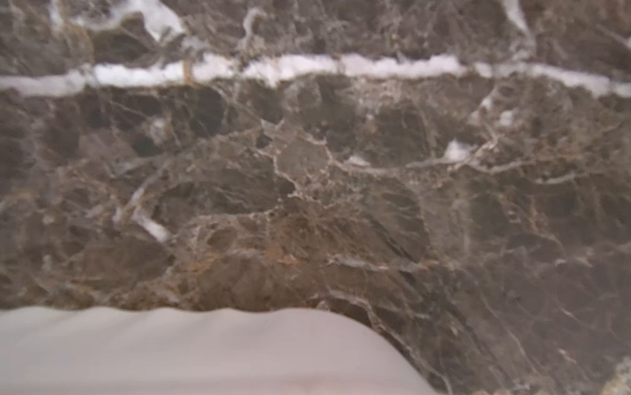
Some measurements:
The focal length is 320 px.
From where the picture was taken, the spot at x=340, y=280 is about 4 inches away.
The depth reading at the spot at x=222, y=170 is 4 inches.
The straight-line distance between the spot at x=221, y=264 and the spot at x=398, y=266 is 2 inches.
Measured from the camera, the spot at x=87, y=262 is 4 inches away.
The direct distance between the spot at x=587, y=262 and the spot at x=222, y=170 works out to 5 inches.
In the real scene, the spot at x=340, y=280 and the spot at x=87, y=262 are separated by 3 inches, point to point.
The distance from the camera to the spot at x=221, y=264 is 4 inches.
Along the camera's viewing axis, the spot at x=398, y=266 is 4 inches out.
